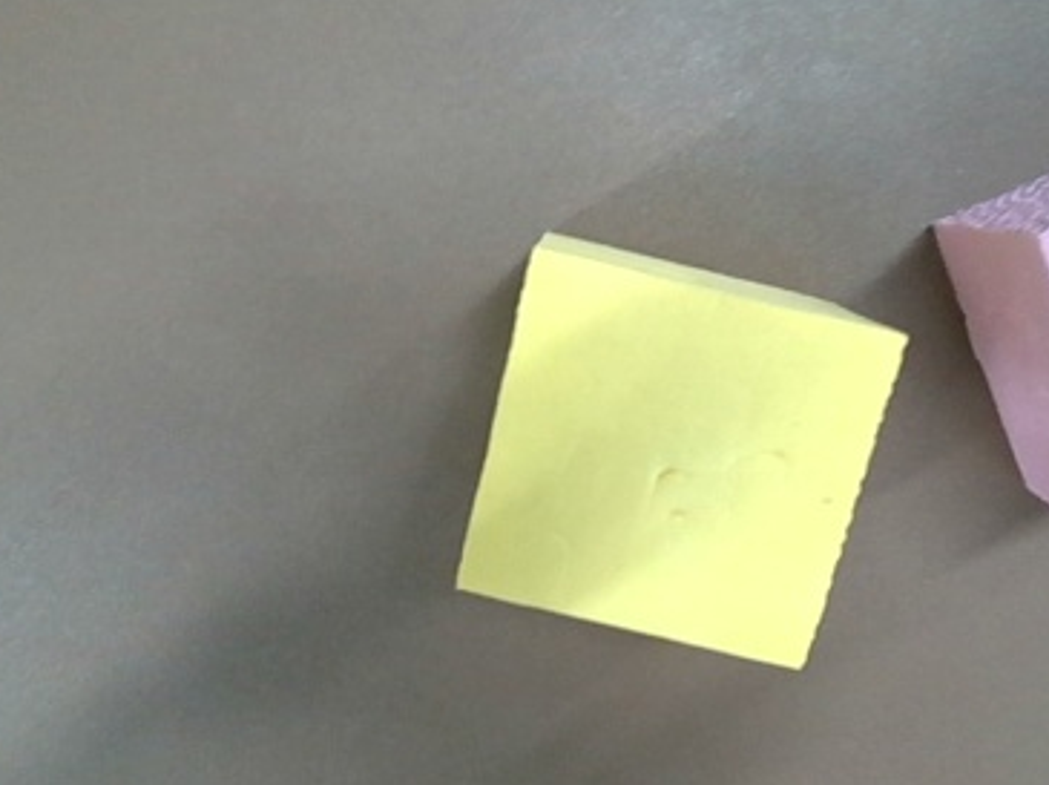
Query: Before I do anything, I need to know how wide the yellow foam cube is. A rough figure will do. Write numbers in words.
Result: six centimetres
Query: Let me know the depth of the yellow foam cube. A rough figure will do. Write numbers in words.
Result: eighteen centimetres
